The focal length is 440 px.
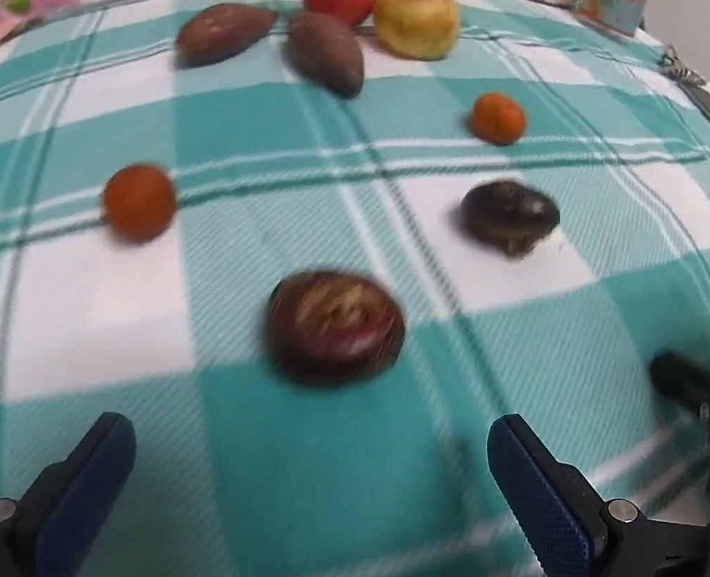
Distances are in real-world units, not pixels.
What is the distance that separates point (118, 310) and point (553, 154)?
241 mm

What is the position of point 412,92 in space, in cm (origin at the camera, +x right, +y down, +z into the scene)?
(3.8, -12.2, 25.4)

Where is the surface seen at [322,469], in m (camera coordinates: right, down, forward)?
(-0.009, 0.053, 0.121)

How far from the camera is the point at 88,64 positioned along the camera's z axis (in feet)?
0.852

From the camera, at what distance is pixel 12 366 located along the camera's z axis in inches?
4.87

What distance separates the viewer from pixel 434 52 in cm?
27.6

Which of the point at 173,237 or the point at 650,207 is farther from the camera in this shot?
the point at 650,207

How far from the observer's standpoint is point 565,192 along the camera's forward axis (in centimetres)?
21.4

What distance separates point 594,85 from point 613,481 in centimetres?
33.5

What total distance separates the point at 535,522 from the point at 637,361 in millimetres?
111

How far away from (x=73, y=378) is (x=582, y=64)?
0.462 metres

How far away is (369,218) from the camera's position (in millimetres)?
183

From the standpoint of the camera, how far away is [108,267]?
15.4 cm

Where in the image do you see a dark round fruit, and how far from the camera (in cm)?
(335, 326), 12.7 cm

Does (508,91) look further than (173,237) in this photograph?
Yes

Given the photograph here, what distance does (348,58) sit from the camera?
0.752ft

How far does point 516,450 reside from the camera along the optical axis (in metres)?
0.096
